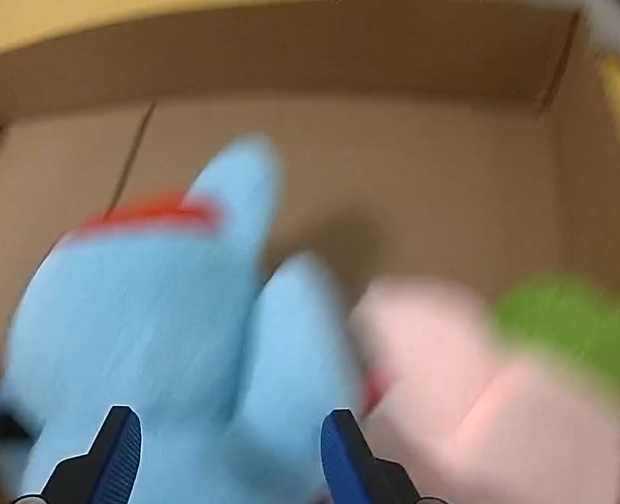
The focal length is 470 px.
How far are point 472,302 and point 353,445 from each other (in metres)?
0.12

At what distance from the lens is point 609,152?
0.16 metres

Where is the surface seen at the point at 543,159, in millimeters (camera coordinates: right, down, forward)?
(125, -50, 225)

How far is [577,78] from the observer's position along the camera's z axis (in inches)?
7.23

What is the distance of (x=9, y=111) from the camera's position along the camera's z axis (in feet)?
0.98

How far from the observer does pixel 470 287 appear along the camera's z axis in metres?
0.20

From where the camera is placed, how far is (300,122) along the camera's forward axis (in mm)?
251

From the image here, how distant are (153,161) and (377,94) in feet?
0.43

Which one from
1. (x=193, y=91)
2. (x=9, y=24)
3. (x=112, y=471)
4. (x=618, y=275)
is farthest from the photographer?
(x=9, y=24)

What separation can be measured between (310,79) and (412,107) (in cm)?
5.8

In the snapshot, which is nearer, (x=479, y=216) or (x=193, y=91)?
(x=479, y=216)

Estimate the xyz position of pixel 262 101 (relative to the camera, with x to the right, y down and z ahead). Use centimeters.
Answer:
(-2.5, -8.7, 26.0)

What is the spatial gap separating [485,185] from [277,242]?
0.11 meters

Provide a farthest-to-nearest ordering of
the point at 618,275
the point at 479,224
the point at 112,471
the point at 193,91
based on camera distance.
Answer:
the point at 193,91, the point at 479,224, the point at 618,275, the point at 112,471

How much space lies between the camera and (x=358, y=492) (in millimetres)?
89

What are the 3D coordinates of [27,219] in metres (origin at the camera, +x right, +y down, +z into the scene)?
(-0.173, -0.023, 0.253)

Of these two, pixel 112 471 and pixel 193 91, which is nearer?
pixel 112 471

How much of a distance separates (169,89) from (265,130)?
7.3 cm

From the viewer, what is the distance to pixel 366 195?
0.23 metres

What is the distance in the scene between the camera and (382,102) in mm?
251

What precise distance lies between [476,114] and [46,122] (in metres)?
0.28

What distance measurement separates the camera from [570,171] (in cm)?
20.0

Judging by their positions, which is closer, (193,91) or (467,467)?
(467,467)
